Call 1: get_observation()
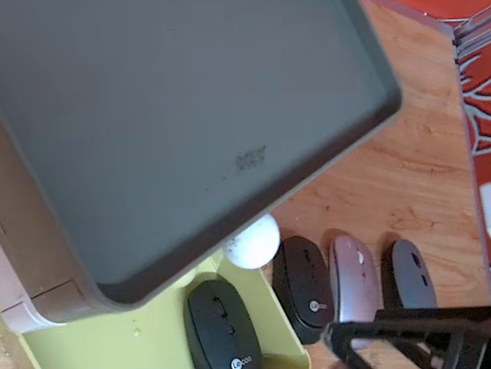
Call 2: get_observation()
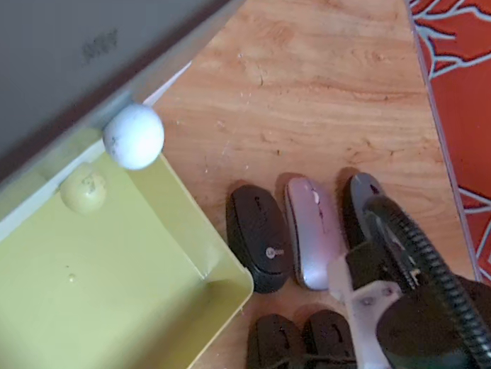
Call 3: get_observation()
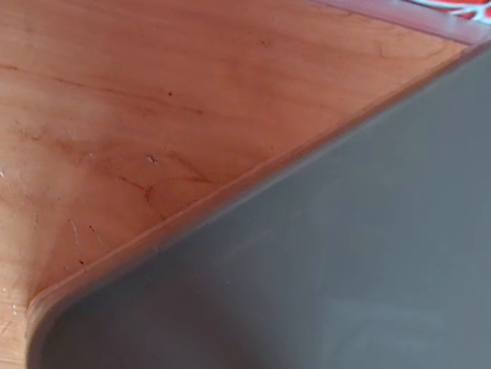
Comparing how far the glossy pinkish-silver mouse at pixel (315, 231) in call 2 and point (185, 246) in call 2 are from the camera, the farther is the glossy pinkish-silver mouse at pixel (315, 231) in call 2.
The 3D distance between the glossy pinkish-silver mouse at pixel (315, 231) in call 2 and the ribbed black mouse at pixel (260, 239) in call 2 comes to 0.075 metres.
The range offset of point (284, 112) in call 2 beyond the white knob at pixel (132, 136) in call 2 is 0.359 metres.
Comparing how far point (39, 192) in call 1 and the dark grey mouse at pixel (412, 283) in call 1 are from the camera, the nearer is point (39, 192) in call 1.
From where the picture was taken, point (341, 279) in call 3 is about 0.109 metres away.
